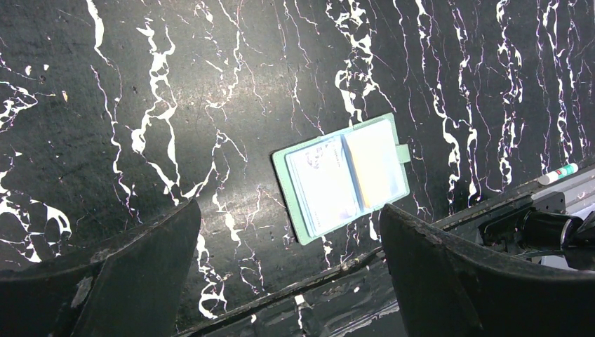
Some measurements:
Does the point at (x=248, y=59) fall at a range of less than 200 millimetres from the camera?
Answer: No
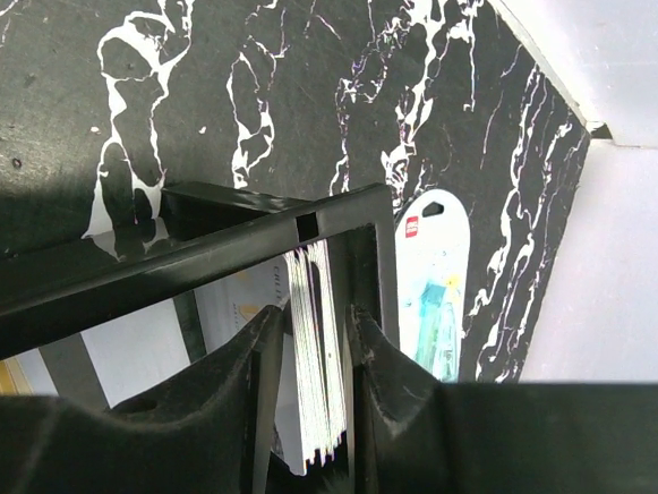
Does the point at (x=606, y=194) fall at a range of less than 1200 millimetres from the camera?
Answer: Yes
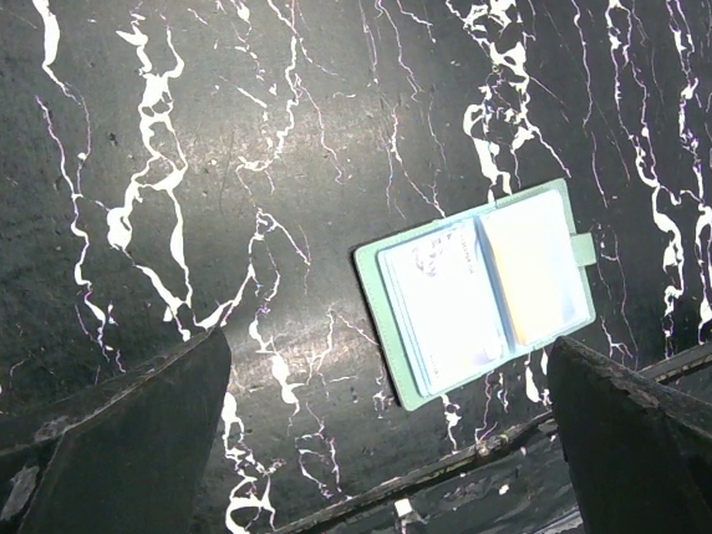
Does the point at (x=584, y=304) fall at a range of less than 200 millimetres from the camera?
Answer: No
